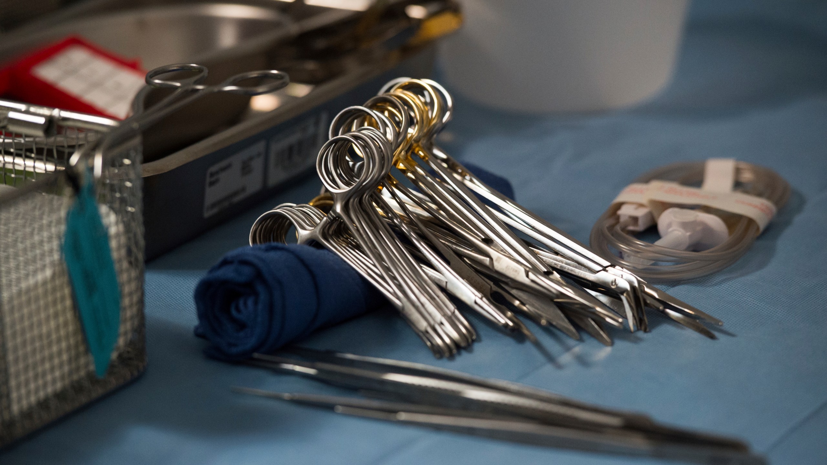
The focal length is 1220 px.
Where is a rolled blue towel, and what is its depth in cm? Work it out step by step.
Location: (284, 294)
Edge pixels: (197, 328), (512, 194)
Span in pixels = √((512 − 197)² + (328 − 194)²) = 342 px
Real span ≈ 16.3 cm
Depth = focal length × real span ÷ span in pixels = 1220 × 16.3 ÷ 342 = 58.1 cm
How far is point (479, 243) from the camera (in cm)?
62.6
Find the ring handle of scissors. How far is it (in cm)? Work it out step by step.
Location: (258, 89)
Edge pixels: (216, 86), (289, 78)
Span in pixels = √((289 − 216)² + (86 − 78)²) = 73 px
Real span ≈ 3.7 cm
Depth = focal length × real span ÷ span in pixels = 1220 × 3.7 ÷ 73 = 61.8 cm
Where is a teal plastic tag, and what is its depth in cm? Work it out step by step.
Location: (93, 275)
Edge pixels: (88, 171), (104, 375)
Span in pixels = √((104 − 88)² + (375 − 171)²) = 205 px
Real span ≈ 8.8 cm
Depth = focal length × real span ÷ span in pixels = 1220 × 8.8 ÷ 205 = 52.4 cm
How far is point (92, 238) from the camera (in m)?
0.521
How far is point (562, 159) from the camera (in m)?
0.826
